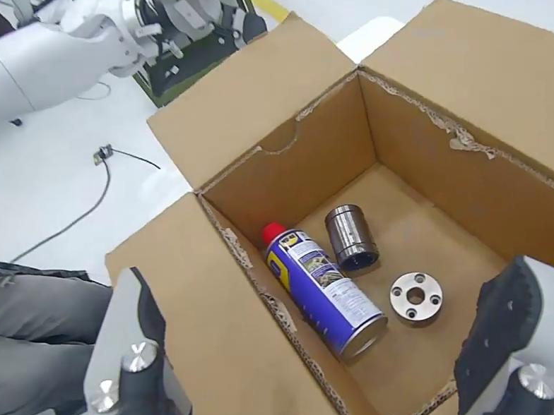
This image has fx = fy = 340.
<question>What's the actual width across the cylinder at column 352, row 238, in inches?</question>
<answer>2.0 in</answer>
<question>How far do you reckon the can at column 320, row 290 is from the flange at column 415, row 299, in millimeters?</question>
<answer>118 mm</answer>
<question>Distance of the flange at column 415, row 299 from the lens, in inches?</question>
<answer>15.7 in</answer>
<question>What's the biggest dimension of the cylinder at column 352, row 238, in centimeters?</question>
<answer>9.2 cm</answer>
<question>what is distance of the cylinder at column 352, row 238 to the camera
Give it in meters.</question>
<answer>0.408 m</answer>
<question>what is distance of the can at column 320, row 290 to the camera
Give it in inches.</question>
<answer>14.5 in</answer>
